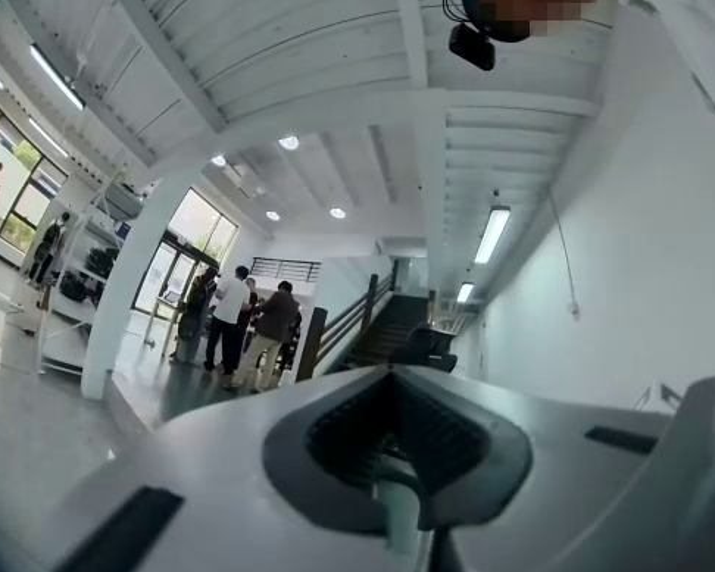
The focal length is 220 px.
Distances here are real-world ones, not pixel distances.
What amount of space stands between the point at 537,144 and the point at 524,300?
1.795m

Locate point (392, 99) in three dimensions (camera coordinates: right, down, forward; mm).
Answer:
(188, -1212, 1134)

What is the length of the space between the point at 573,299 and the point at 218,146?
3.458 meters

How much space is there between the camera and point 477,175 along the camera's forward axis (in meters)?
1.731

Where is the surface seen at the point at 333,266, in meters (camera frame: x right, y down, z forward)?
(-0.352, -0.272, 3.208)

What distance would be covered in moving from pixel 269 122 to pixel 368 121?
33.09 inches

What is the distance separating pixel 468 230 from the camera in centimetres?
259.2

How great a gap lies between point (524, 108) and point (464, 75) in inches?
18.66

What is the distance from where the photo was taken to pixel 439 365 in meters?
1.261

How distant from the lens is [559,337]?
1378 mm

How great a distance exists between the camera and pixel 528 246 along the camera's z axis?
2.126 meters

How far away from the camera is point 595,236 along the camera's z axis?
931mm

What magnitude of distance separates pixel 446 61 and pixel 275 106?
4.596 ft

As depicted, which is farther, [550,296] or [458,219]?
[458,219]

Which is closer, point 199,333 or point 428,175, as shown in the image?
point 428,175

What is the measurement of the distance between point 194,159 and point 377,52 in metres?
1.991

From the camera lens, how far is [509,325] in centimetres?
273.4

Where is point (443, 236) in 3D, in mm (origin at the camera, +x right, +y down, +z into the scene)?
(1095, -633, 2639)

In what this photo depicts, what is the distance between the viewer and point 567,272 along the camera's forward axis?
1312 mm

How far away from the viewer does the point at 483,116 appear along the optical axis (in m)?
1.185

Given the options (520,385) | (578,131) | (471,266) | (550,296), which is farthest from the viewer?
(471,266)

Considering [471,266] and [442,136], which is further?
[471,266]

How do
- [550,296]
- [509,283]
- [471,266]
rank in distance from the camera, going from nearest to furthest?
1. [550,296]
2. [509,283]
3. [471,266]
